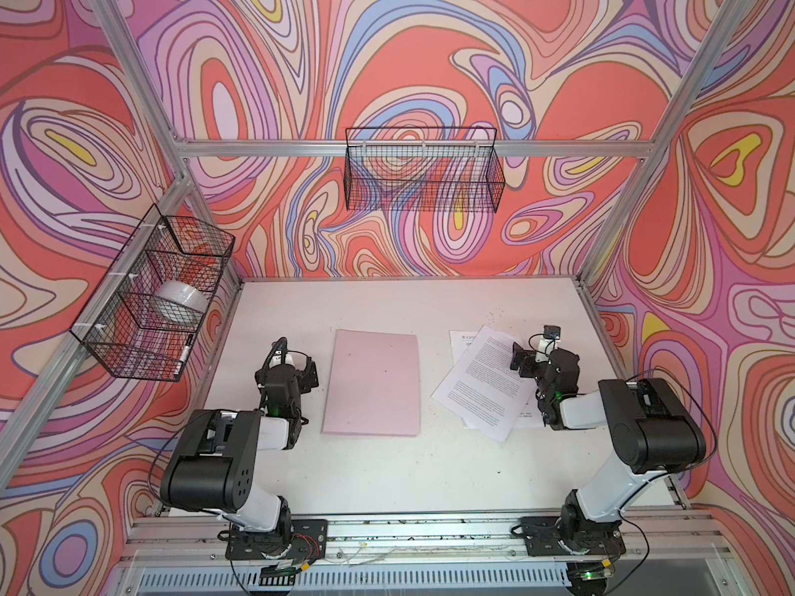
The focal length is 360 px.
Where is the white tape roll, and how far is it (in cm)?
(178, 301), 73.0 cm
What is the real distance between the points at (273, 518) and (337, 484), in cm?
30.7
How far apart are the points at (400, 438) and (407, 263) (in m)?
0.591
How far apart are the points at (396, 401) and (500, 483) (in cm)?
30.6
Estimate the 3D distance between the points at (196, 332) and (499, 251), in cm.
91.6
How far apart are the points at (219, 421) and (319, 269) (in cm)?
77.8
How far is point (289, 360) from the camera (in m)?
0.841
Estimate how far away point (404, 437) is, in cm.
89.1
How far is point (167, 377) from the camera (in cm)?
70.2
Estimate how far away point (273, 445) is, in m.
0.635
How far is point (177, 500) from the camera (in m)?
0.442
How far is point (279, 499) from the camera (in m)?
0.664
